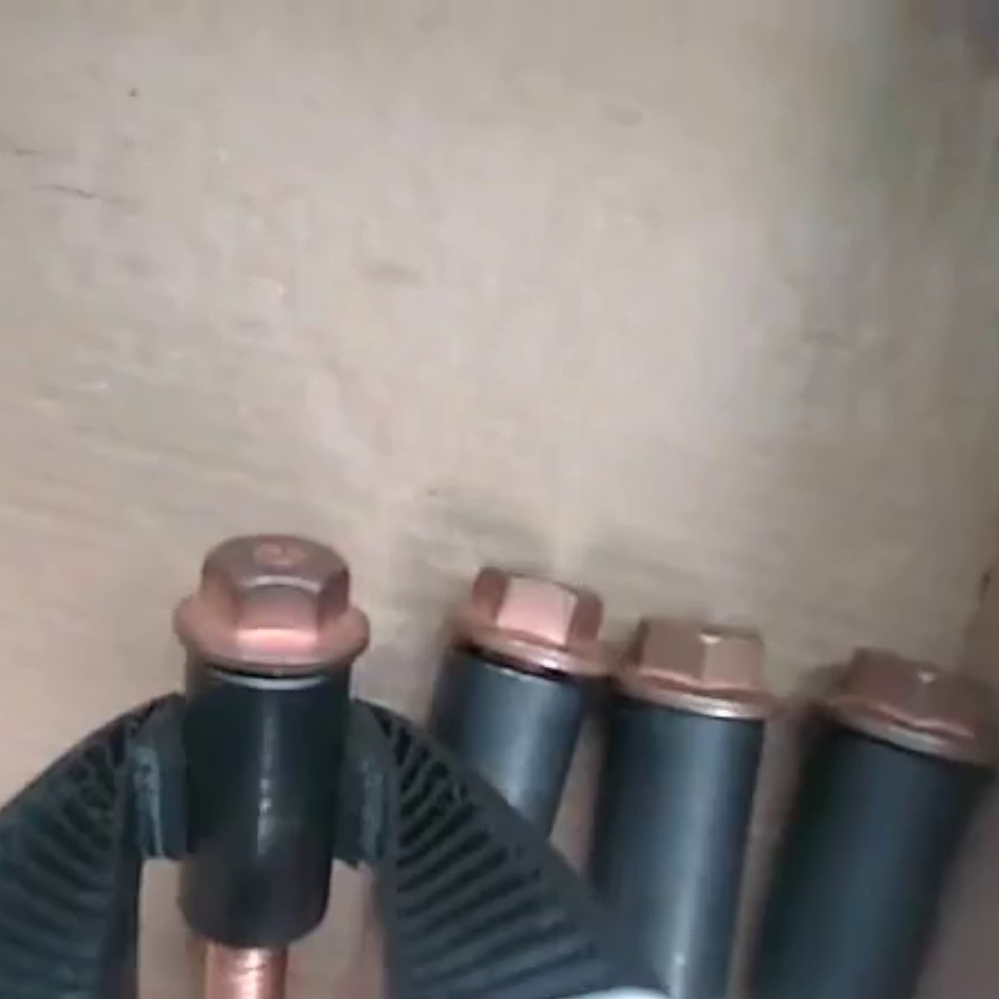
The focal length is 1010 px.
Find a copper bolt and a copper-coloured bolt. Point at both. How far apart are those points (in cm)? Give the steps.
Copper bolt: at (243, 975), depth ~ 12.0 cm
Copper-coloured bolt: at (531, 621), depth ~ 13.0 cm
Gap across the image ~ 5.4 cm
Depth gap = 13.0 - 12.0 = 1.0 cm
Straight-line distance = sqrt(gap across the image**2 + depth gap**2) = sqrt(5.4**2 + 1.0**2) = 5.5 cm
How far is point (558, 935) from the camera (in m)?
0.087
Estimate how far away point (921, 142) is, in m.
0.140
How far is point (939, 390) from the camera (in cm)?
14.0
